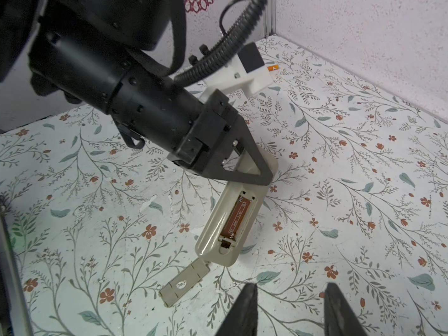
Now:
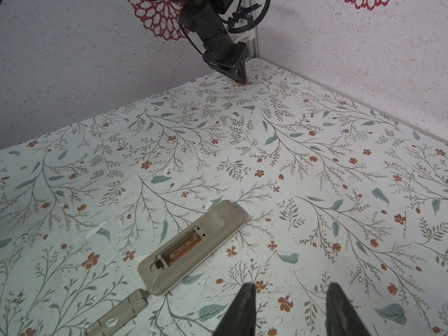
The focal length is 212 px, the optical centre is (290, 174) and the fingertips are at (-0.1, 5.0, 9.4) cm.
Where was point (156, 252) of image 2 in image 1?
[209, 226]
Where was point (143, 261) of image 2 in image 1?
[198, 233]
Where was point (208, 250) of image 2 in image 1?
[255, 225]
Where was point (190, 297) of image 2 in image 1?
[247, 264]
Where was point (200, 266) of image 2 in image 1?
[251, 238]
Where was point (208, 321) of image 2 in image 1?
[266, 285]
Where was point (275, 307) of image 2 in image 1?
[322, 275]
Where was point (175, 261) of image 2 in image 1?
[231, 233]
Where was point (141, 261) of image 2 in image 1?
[196, 233]
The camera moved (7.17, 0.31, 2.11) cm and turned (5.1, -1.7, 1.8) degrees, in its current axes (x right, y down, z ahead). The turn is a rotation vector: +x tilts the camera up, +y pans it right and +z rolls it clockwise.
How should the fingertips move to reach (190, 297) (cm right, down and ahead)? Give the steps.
In image 1: (247, 264)
Lens distortion: small
Without the rotation = (247, 264) rotated by (-5.1, 1.7, -1.8) degrees = (255, 288)
Parallax in x = 255 - 190 = 65 px
Pixels from centre = 255 - 290 = -35 px
Depth = (focal length * move right - pixels from centre * move ahead) / parallax = (212 * 7.17 - (-35) * 2.11) / 65 = (1520.04 - (-73.85)) / 65 = 1593.89 / 65 = 24.5 cm
Right of the camera ~ -11.6 cm
Down from the camera ~ 13.3 cm
Offset = (right, down, depth) - fingertips = (-11.6, 13.3, 24.5) - (-0.1, 5.0, 9.4) = (-11.5, 8.3, 15.1) cm
Would the fingertips close on that exact spot? no
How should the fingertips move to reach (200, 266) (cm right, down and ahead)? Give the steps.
In image 1: (251, 238)
Lens distortion: small
Without the rotation = (251, 238) rotated by (-5.1, 1.7, -1.8) degrees = (259, 260)
Parallax in x = 259 - 200 = 59 px
Pixels from centre = 259 - 290 = -31 px
Depth = (focal length * move right - pixels from centre * move ahead) / parallax = (212 * 7.17 - (-31) * 2.11) / 59 = (1520.04 - (-65.41)) / 59 = 1585.45 / 59 = 26.9 cm
Right of the camera ~ -11.5 cm
Down from the camera ~ 11.0 cm
Offset = (right, down, depth) - fingertips = (-11.5, 11.0, 26.9) - (-0.1, 5.0, 9.4) = (-11.4, 6.0, 17.5) cm
Would the fingertips close on that exact spot? no
